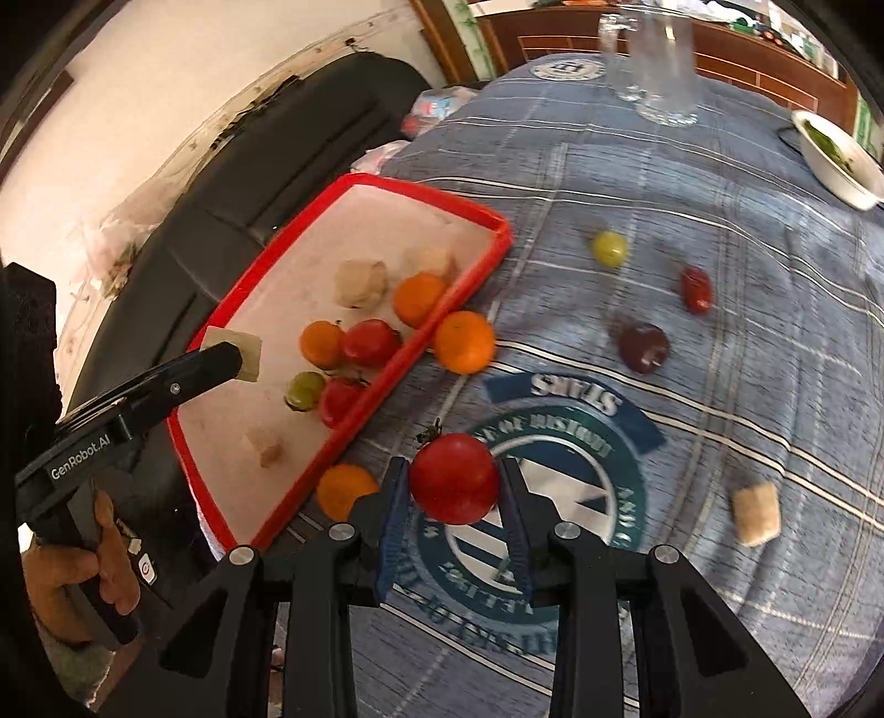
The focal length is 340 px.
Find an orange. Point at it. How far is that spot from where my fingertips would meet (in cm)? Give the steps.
Where the fingertips would meet: pixel (453, 473), depth ≈ 12.9 cm
Orange: pixel (464, 335), depth ≈ 18.5 cm
Forward = object depth - fingertip depth = 18.5 - 12.9 = 5.6 cm
Right of the fingertips ≈ 0.7 cm
Down from the fingertips ≈ -6.1 cm
Distance = √(forward² + right² + down²) = √(5.6² + 0.7² + (-6.1)²) = 8.3 cm
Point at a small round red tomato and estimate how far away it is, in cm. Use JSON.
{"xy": [695, 280], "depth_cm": 15.8}
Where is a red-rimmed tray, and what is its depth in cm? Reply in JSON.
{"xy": [363, 217], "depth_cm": 28.8}
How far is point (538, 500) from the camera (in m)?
0.094
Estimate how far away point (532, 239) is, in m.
0.228
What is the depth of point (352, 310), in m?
0.246
